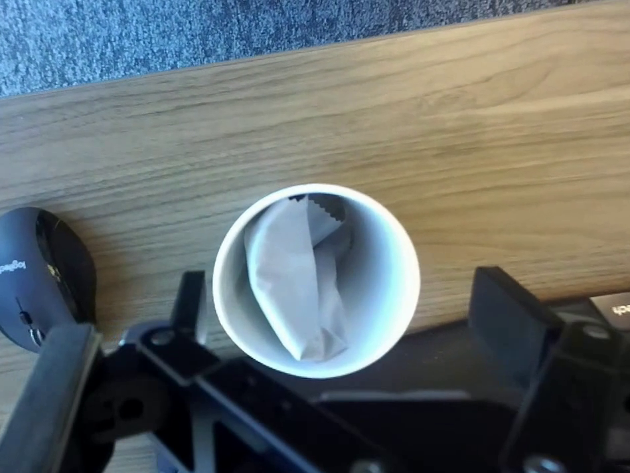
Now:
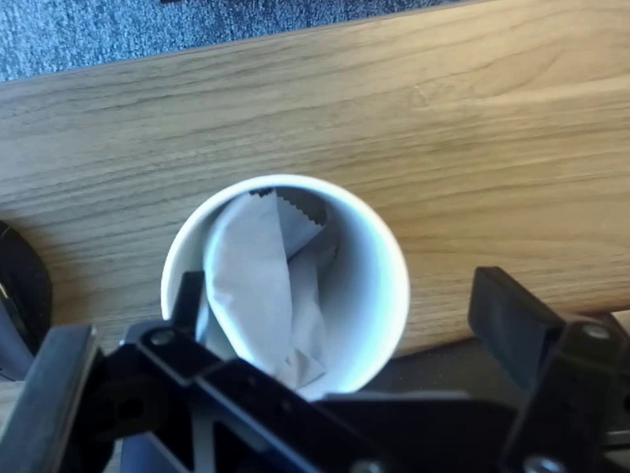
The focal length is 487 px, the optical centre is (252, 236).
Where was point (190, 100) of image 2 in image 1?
[223, 107]
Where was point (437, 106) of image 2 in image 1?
[443, 115]
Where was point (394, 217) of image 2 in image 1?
[403, 212]
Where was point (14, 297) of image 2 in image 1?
[67, 282]
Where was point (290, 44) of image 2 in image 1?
[313, 58]
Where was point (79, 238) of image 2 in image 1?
[121, 229]
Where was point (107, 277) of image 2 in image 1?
[146, 264]
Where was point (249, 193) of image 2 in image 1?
[288, 199]
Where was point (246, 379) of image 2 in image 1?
on the gripper
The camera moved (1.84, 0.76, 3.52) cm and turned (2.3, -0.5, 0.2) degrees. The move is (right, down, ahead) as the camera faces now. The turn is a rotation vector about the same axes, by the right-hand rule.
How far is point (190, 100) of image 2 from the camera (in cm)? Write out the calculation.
Match in image 1: (223, 107)
Lens distortion: small
Without the rotation = (223, 107) rotated by (-2.3, 0.5, -0.2) degrees = (227, 128)
Parallax in x = 227 - 190 = 37 px
Pixels from centre = 227 - 252 = -25 px
Depth = (focal length * move right - pixels from centre * move ahead) / parallax = (487 * 1.84 - (-25) * 3.52) / 37 = (896.08 - (-88)) / 37 = 984.08 / 37 = 26.6 cm
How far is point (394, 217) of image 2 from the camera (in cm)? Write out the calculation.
Match in image 1: (403, 212)
Lens distortion: small
Without the rotation = (403, 212) rotated by (-2.3, 0.5, -0.2) degrees = (407, 231)
Parallax in y = 231 - 217 = 14 px
Pixels from centre = 231 - 236 = -5 px
Depth = (focal length * move down - pixels from centre * move ahead) / parallax = (487 * 0.76 - (-5) * 3.52) / 14 = (370.12 - (-17.6)) / 14 = 387.72 / 14 = 27.7 cm
